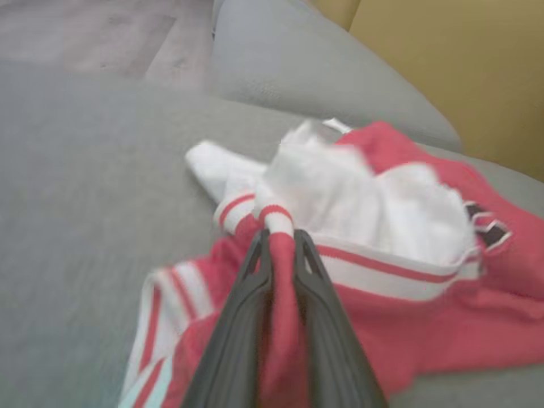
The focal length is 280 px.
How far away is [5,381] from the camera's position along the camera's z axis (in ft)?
0.285

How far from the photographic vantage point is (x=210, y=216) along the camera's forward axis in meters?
0.160

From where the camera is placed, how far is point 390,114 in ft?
1.768

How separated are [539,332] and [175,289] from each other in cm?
21.5

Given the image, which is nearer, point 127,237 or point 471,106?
point 127,237

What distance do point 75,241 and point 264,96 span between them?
40.1 centimetres

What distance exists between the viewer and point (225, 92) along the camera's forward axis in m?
0.508

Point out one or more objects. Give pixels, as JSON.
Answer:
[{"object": "striped red-and-white hem", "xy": [279, 226]}]

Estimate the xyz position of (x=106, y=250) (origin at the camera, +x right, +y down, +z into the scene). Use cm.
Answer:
(-7.7, 2.1, 12.9)

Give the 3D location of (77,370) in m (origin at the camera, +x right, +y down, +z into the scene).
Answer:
(-0.069, 0.059, 0.095)

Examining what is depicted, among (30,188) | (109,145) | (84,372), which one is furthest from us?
(109,145)

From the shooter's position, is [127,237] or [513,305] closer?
[127,237]

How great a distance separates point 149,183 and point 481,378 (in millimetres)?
212

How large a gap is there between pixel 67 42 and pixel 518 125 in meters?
1.544

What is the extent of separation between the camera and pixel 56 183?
148mm

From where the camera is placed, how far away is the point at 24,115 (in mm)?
184

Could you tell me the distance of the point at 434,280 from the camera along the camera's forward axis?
0.119m

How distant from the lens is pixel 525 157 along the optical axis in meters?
0.576
